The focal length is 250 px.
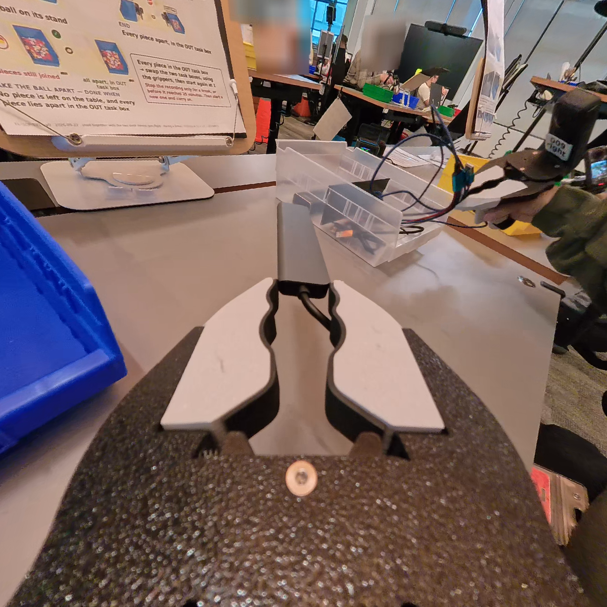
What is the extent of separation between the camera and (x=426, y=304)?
1.268ft

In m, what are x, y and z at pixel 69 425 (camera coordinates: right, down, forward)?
(-0.168, 0.088, 0.183)

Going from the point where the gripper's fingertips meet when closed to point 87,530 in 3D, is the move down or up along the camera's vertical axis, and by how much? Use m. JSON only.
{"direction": "down", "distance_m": 0.051}

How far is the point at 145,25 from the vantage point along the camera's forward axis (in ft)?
0.98

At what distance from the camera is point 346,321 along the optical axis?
0.10m

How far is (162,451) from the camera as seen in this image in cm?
5.7

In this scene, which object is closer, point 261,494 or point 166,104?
point 261,494

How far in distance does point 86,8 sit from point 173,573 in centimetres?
45.9

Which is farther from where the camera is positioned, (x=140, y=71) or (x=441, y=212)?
(x=441, y=212)

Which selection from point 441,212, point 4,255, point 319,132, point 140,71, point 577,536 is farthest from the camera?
point 319,132

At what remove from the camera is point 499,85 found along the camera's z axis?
3.360 feet

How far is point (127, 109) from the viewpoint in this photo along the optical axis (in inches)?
11.72

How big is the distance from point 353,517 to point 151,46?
0.47 meters

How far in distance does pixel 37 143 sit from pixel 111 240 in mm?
109

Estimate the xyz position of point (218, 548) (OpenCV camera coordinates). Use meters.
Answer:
(-0.013, 0.039, 0.041)

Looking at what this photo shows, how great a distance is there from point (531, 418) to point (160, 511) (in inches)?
14.78

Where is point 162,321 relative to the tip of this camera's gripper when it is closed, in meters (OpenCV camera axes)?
(-0.144, 0.030, 0.117)

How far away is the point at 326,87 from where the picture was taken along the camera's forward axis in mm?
3570

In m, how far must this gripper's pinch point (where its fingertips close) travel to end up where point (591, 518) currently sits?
0.35

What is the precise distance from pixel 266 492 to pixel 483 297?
50.6 cm

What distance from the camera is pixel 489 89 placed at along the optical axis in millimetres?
951

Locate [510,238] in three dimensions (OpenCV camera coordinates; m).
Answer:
(0.531, -0.167, 0.652)

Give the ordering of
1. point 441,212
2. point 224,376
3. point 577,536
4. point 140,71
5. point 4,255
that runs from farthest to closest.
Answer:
point 441,212, point 140,71, point 4,255, point 577,536, point 224,376

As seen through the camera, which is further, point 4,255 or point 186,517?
point 4,255

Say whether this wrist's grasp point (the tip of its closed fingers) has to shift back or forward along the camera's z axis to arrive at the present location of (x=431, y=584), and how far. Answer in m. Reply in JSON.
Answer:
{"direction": "back", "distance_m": 0.105}

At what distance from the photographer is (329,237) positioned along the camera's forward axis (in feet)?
1.54

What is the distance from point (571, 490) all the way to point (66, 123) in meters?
0.66
